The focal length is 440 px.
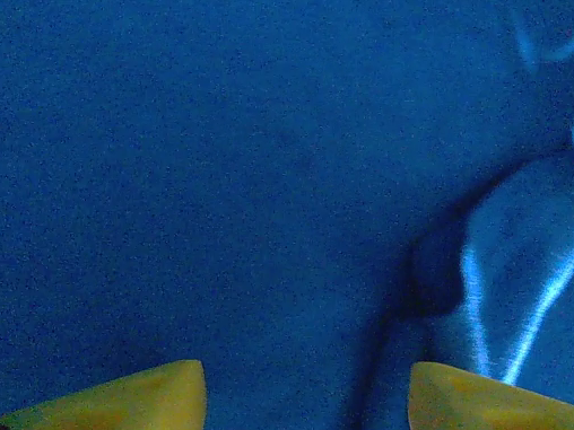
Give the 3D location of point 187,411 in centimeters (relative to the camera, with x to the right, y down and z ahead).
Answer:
(-1.9, 3.7, 8.2)

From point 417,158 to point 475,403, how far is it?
8.5cm

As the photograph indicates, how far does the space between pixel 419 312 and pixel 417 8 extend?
0.096 metres

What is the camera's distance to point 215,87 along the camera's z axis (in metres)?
0.114

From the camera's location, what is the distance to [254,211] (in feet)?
0.390

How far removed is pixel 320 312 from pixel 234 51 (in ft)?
0.248

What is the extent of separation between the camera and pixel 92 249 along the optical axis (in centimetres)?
10.4

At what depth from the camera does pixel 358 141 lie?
0.427 ft

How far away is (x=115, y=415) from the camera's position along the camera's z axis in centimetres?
7.0

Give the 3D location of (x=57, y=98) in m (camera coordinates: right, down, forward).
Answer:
(-0.052, -0.026, 0.101)

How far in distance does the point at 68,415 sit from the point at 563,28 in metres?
0.193

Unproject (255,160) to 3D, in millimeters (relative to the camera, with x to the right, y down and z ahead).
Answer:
(-8, -14, 118)

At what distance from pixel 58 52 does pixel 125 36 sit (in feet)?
0.051

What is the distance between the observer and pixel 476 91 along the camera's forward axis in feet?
0.479

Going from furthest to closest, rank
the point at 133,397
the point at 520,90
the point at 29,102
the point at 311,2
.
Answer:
the point at 520,90, the point at 311,2, the point at 29,102, the point at 133,397

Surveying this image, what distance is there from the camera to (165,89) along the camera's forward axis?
0.109m

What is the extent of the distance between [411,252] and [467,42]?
0.072 metres

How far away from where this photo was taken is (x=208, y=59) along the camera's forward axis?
11.3 centimetres

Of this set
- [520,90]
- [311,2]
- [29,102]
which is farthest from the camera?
[520,90]

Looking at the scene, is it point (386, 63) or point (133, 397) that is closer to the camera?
point (133, 397)

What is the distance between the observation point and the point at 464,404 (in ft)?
0.227

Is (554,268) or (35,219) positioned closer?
(35,219)

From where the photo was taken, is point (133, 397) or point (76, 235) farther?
point (76, 235)
